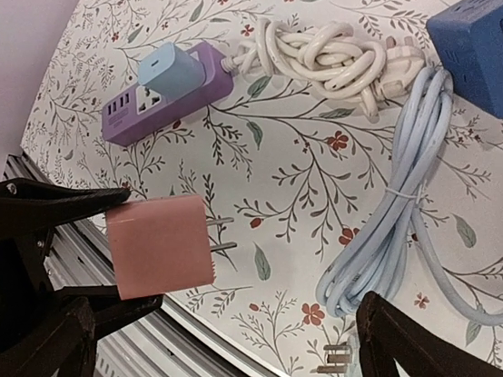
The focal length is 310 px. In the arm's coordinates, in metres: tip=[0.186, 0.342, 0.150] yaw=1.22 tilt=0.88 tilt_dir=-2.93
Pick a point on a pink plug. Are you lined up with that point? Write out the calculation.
Pink plug: pixel (159, 245)
Going straight down, the gripper lands at: (316, 278)
Gap right in the image ≈ -0.034 m
Gap up in the image ≈ 0.025 m
Image right, in the arm's axes = (cos(yaw), sin(yaw)) = (cos(1.22), sin(1.22)) = (0.344, 0.939)
Image up, in the arm's axes = (-sin(yaw), cos(yaw)) = (-0.939, 0.344)
Move = gap right × image right + gap up × image up = -0.034 × (0.344, 0.939) + 0.025 × (-0.939, 0.344) = (-0.035, -0.023) m
New position = tip + move = (0.186, 0.342) + (-0.035, -0.023) = (0.151, 0.319) m
Length of the move = √((-0.035)² + (-0.023)²) = 0.042 m
Lined up (within 0.02 m)? 0.042 ≥ 0.02, so no
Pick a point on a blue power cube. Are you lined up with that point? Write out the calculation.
Blue power cube: pixel (475, 50)
Going straight down, the gripper lands at: (316, 278)
Gap right in the image ≈ 0.115 m
Gap up in the image ≈ 0.109 m
Image right, in the arm's axes = (cos(yaw), sin(yaw)) = (cos(1.22), sin(1.22)) = (0.344, 0.939)
Image up, in the arm's axes = (-sin(yaw), cos(yaw)) = (-0.939, 0.344)
Move = gap right × image right + gap up × image up = 0.115 × (0.344, 0.939) + 0.109 × (-0.939, 0.344) = (-0.063, 0.145) m
New position = tip + move = (0.186, 0.342) + (-0.063, 0.145) = (0.123, 0.487) m
Length of the move = √((-0.063)² + 0.145²) = 0.158 m
Lined up (within 0.02 m)? 0.158 ≥ 0.02, so no
